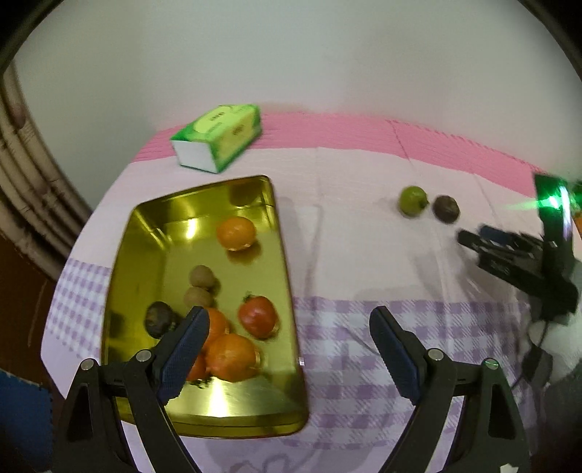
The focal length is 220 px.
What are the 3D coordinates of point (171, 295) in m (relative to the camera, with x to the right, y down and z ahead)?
(-0.126, 0.051, 0.212)

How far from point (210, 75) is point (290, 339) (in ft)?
1.676

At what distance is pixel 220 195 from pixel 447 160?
1.296 feet

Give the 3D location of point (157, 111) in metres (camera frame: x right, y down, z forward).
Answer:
(-0.338, -0.348, 0.422)

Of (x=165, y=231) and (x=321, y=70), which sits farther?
(x=321, y=70)

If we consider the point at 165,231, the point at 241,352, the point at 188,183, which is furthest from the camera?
the point at 188,183

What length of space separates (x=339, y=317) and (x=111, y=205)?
1.367 feet

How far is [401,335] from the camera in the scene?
0.263ft

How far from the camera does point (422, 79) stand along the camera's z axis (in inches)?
11.72

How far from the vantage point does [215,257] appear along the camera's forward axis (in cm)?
23.5

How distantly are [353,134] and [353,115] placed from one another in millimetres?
88

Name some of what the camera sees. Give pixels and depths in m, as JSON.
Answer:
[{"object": "gold tin tray", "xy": [226, 408], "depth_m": 0.151}, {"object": "green tissue box", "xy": [218, 136], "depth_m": 0.283}]

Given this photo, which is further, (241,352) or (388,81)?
(388,81)

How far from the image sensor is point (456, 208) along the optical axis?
0.750ft

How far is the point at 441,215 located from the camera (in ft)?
0.783

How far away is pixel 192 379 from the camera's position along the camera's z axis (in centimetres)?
15.0

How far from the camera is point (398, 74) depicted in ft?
1.003

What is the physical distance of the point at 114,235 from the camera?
270 millimetres
